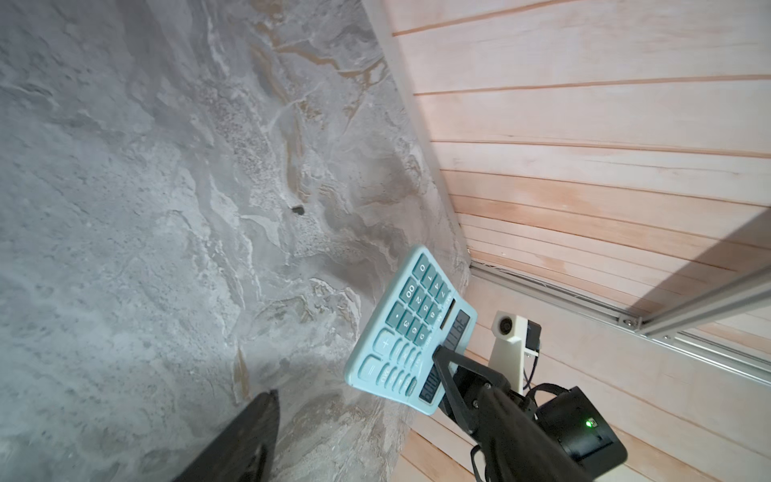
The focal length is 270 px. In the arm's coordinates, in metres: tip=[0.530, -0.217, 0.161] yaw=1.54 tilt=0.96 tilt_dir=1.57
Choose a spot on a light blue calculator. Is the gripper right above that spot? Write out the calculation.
Light blue calculator: at (408, 329)
Going straight down, the gripper lands at: (199, 277)
Error right in the image ≈ 0.104 m
Error up in the image ≈ -0.068 m
Image right, in the arm's axes = (cos(yaw), sin(yaw)) = (cos(1.54), sin(1.54)) = (0.031, 1.000)
Image up, in the arm's axes = (-sin(yaw), cos(yaw)) = (-1.000, 0.031)
Move = error right · image right + error up · image up = 0.104 · (0.031, 1.000) + (-0.068) · (-1.000, 0.031) = (0.071, 0.102) m
New position = tip + move = (0.530, -0.217) + (0.071, 0.102) = (0.601, -0.115) m
Length of the move = √(0.071² + 0.102²) = 0.124 m
Lined up (within 0.02 m)? 0.124 ≥ 0.02, so no
